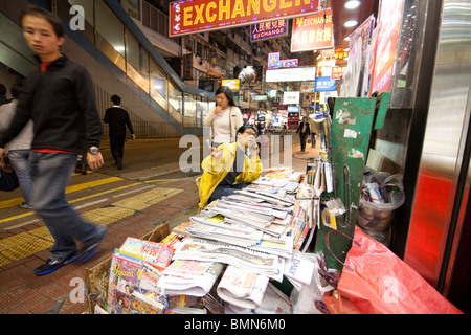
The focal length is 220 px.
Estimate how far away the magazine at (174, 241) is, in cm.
162.5
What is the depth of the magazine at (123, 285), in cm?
126.6
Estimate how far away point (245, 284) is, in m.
1.072
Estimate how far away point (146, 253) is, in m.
1.301
